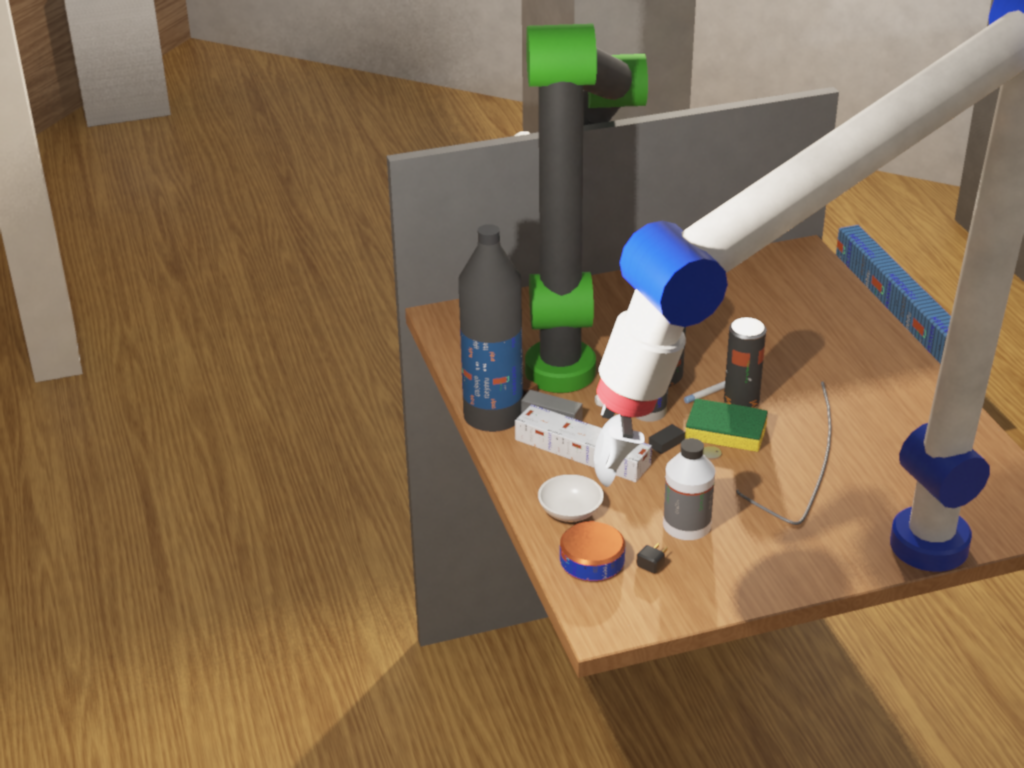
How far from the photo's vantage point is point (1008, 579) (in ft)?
10.345

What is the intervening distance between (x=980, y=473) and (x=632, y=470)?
1.545 ft

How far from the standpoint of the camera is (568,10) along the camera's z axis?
120.03 inches

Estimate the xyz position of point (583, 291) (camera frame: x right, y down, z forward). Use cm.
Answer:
(10.4, -13.4, 231.2)

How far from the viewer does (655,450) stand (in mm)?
2267

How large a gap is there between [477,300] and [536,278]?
0.169 meters

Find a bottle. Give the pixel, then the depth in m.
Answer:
[491,335], 2.213 m

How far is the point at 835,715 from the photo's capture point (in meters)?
2.865

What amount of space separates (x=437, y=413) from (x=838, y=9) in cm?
221.2

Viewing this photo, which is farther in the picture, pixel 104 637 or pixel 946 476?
pixel 104 637

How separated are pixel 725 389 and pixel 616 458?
0.696 m

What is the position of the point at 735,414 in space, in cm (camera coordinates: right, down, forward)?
(32.2, 4.4, 229.2)

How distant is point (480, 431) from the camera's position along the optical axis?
7.581ft

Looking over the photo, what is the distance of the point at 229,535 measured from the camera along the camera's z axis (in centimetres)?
329.2

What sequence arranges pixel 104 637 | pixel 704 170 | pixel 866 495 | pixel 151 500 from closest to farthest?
pixel 866 495 < pixel 704 170 < pixel 104 637 < pixel 151 500

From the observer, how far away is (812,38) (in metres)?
4.442

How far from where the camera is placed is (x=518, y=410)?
2314mm

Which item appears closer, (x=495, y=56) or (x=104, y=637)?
(x=104, y=637)
